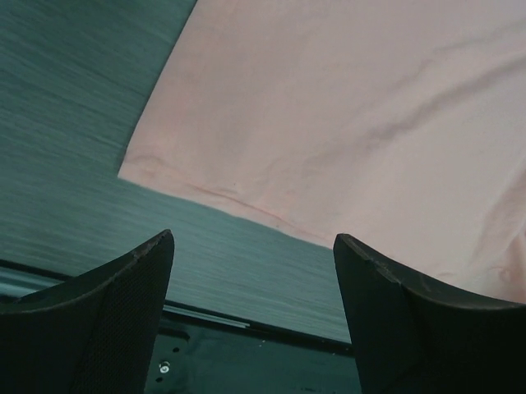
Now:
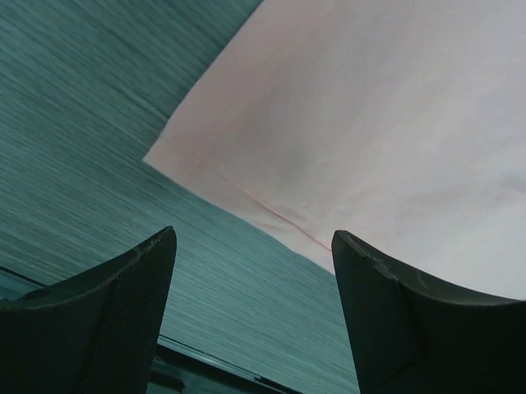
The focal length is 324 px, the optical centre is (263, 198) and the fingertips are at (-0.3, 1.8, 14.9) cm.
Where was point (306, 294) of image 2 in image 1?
[257, 247]
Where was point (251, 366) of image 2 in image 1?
[233, 311]
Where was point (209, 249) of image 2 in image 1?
[176, 228]
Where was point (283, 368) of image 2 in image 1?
[259, 308]
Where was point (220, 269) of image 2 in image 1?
[188, 240]
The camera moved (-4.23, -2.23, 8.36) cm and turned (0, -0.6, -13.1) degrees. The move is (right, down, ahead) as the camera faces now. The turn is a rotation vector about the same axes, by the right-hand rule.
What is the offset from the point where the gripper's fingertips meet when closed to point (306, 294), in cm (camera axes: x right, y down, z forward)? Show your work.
Same point in image 1: (257, 247)
Lens distortion: small
Without the rotation = (257, 247) rotated by (0, 0.6, 13.1) degrees = (249, 245)
Parallax in x = 249 − 306 = -57 px
Pixels from centre = 249 − 263 = -14 px
Depth = (focal length × move right − pixels from centre × move ahead) ÷ parallax = (324 × (-4.23) − (-14) × 8.36) ÷ (-57) = (-1370.52 − (-117.04)) ÷ (-57) = -1253.48 ÷ (-57) = 22.0 cm
Right of the camera = (x − centre x) × depth ÷ focal length = (306 − 263) × 22.0 ÷ 324 = 2.9 cm
Down from the camera = (y − centre y) × depth ÷ focal length = (294 − 198) × 22.0 ÷ 324 = 6.5 cm
Offset = (right, down, depth) − fingertips = (2.9, 6.5, 22.0) − (-0.3, 1.8, 14.9) = (3.2, 4.7, 7.1) cm
Between the fingers? no
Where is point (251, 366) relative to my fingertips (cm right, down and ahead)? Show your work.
Same point in image 1: (233, 311)
Lens distortion: small
Without the rotation = (233, 311) rotated by (0, 0.6, 13.1) degrees = (212, 302)
Parallax in y = 302 − 366 = -64 px
Pixels from centre = 302 − 198 = 104 px
Depth = (focal length × move down − pixels from centre × move ahead) ÷ parallax = (324 × (-2.23) − 104 × 8.36) ÷ (-64) = (-722.52 − 869.44) ÷ (-64) = -1591.96 ÷ (-64) = 24.9 cm
Right of the camera ≈ -1.0 cm
Down from the camera ≈ 13.1 cm
Offset = (right, down, depth) − fingertips = (-1.0, 13.1, 24.9) − (-0.3, 1.8, 14.9) = (-0.7, 11.3, 10.0) cm
Between the fingers? no
